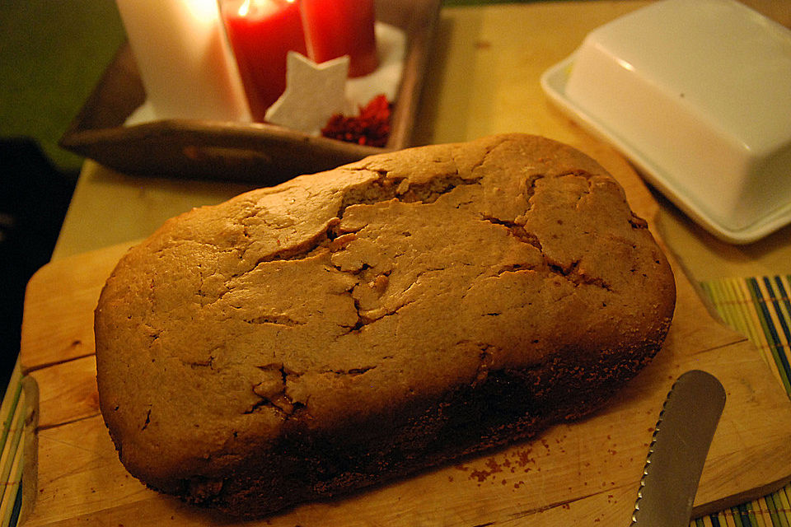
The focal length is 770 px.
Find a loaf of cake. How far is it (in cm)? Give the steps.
Location: (375, 324)
Opposite edges: (99, 394), (659, 249)
Apparent size = √((659 − 99)² + (394 − 249)²) = 578 px
Physical size ≈ 25.0 cm
Depth = focal length × physical size / apparent size = 770 × 25.0 / 578 = 33.3 cm
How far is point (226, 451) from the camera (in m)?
0.310
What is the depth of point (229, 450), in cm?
31.0
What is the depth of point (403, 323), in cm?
32.4
